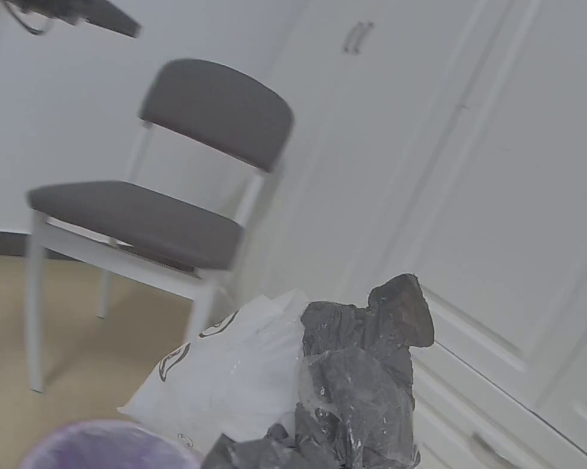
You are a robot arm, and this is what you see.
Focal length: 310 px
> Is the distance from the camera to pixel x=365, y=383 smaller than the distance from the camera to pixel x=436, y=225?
yes
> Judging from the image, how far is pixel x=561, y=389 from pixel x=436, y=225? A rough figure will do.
roughly 37 cm
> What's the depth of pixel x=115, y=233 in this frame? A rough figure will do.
roughly 47 cm
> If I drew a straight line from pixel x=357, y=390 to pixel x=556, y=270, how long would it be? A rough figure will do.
roughly 50 cm
